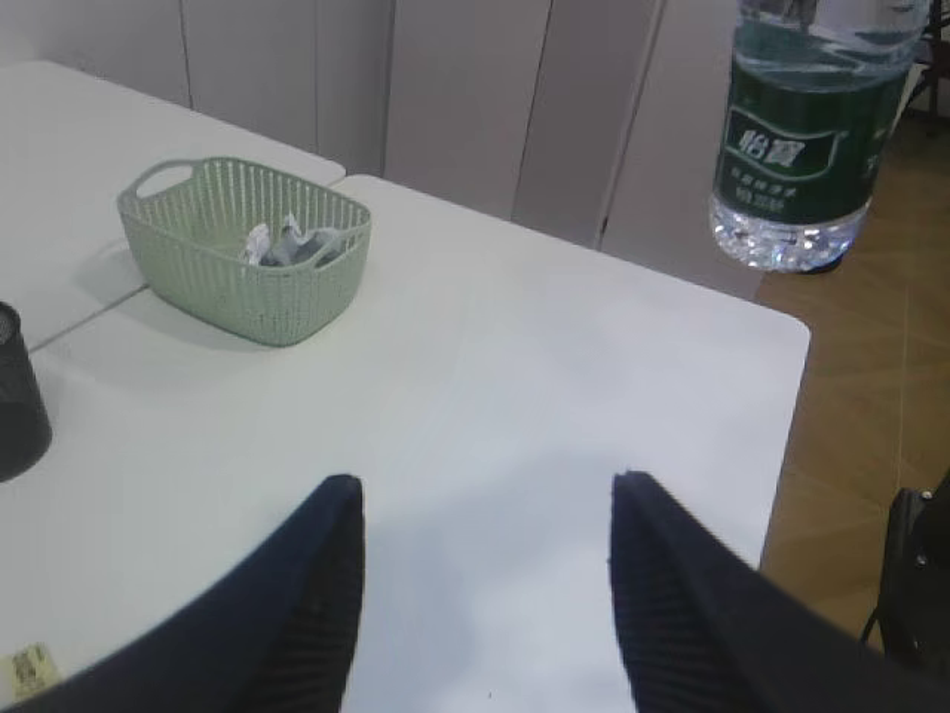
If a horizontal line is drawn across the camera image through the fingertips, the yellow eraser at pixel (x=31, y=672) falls below it.
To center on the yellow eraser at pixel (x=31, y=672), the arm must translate left.
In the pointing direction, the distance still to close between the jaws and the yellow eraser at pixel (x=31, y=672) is 20.5 centimetres.
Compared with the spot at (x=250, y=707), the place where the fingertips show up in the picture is higher.
